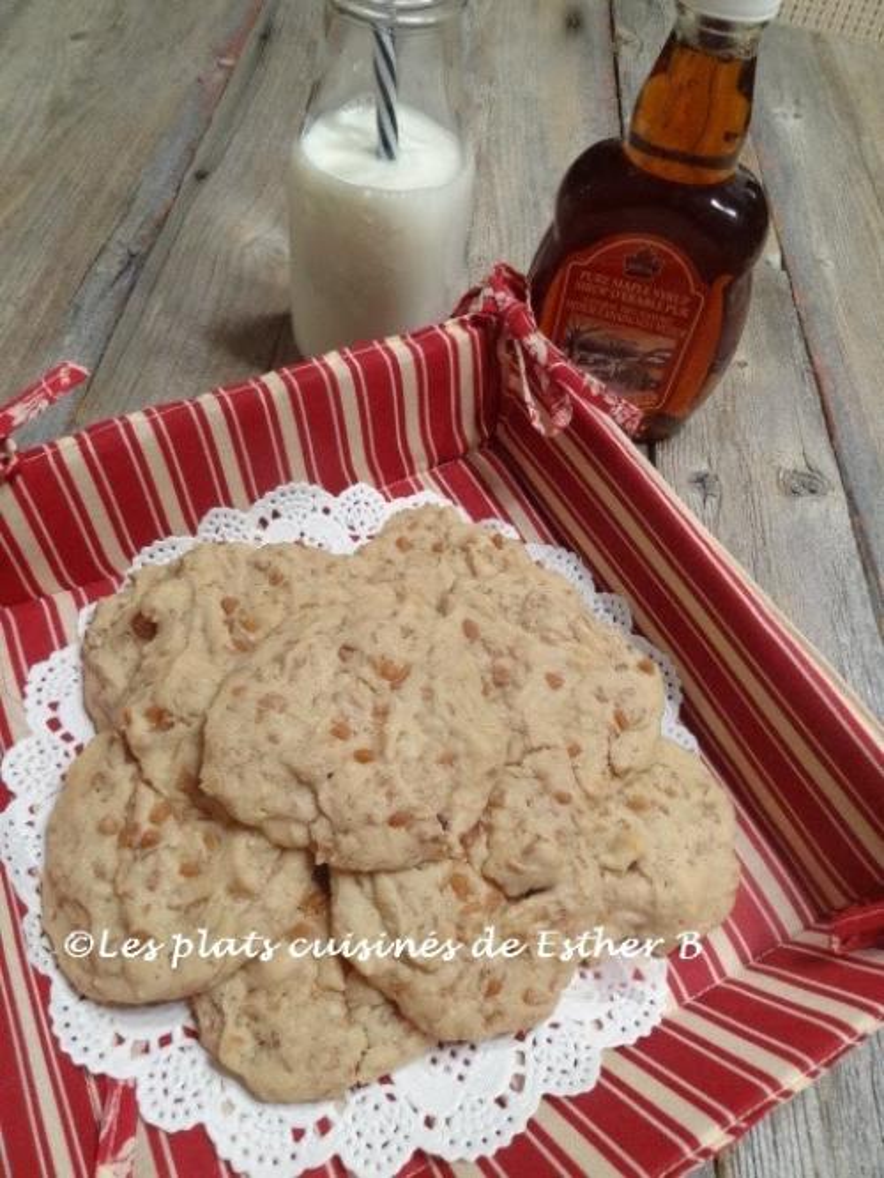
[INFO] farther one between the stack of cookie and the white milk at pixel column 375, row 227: The white milk.
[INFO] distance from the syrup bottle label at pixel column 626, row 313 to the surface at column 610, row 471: 6 centimeters.
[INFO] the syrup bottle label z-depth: 51 centimeters.
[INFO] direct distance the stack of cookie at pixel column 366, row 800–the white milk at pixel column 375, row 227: 22 centimeters.
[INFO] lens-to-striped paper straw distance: 49 centimeters.
